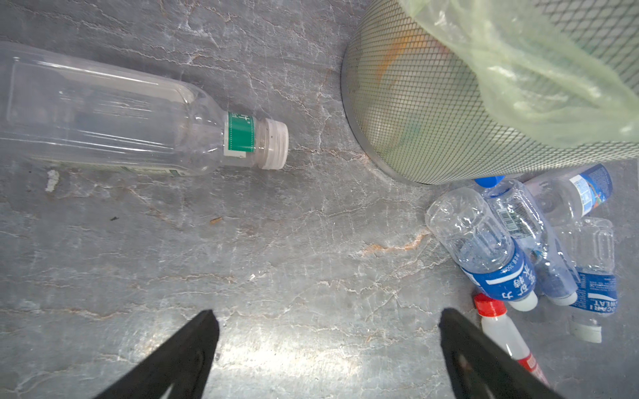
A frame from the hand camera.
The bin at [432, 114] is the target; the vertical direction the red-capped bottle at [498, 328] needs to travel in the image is up.
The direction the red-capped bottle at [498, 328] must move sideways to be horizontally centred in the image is left.
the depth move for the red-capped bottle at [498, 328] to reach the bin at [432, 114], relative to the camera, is closer
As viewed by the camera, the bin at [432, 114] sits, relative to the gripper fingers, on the right.
